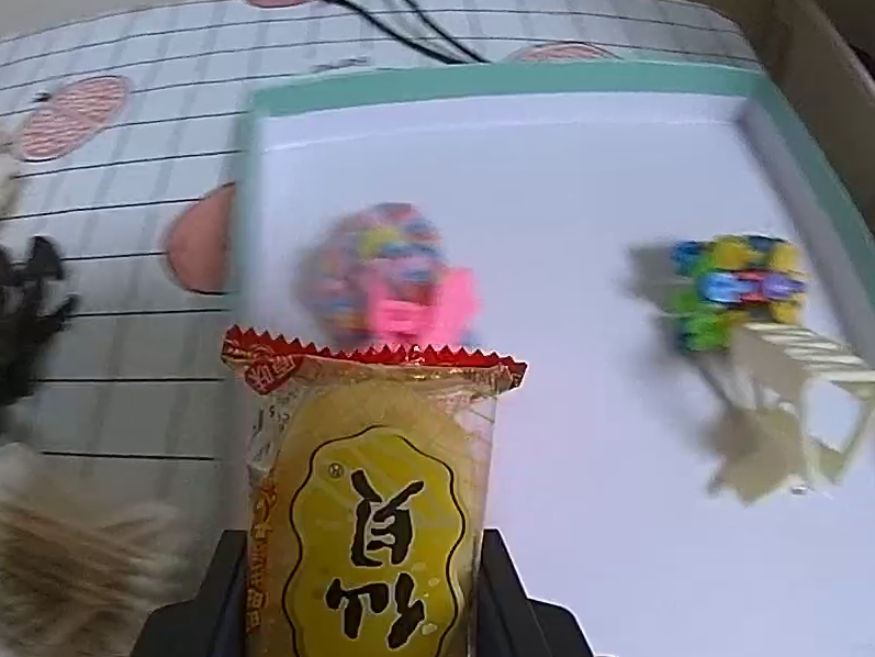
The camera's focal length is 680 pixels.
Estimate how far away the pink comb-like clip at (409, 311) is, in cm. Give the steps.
Real size ≈ 3.2 cm
Opposite edges: (367, 316), (477, 304)
Size in pixels = sqrt((477 - 367)^2 + (316 - 304)^2) = 111 px
Distance = focal length * real size / size in pixels = 680 * 3.2 / 111 = 19.6 cm
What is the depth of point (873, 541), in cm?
16.9
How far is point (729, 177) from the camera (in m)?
0.250
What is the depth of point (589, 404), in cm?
20.6
